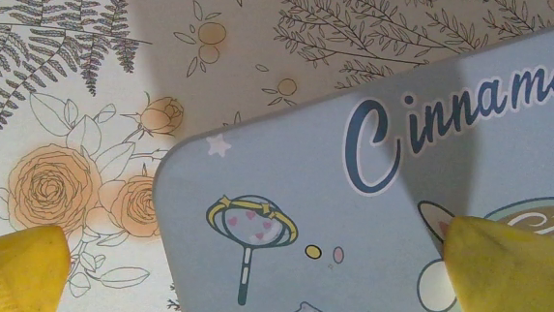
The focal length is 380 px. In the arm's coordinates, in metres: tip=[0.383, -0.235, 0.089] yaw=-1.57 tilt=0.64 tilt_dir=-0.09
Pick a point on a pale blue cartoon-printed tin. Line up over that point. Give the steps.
Pale blue cartoon-printed tin: pixel (306, 216)
Where the gripper would land: (255, 241)
Gap right in the picture ≈ 0.012 m
Gap up in the picture ≈ 0.007 m
Picture right, in the arm's axes = (cos(yaw), sin(yaw)) = (cos(-1.57), sin(-1.57)) = (0.001, -1.000)
Picture up, in the arm's axes = (-sin(yaw), cos(yaw)) = (1.000, 0.001)
Move = gap right × picture right + gap up × picture up = 0.012 × (0.001, -1.000) + 0.007 × (1.000, 0.001) = (0.007, -0.012) m
New position = tip + move = (0.383, -0.235) + (0.007, -0.012) = (0.390, -0.247) m
Length of the move = √(0.007² + (-0.012)²) = 0.014 m
Lined up before the move (within 0.02 m)? 0.014 < 0.02, so yes
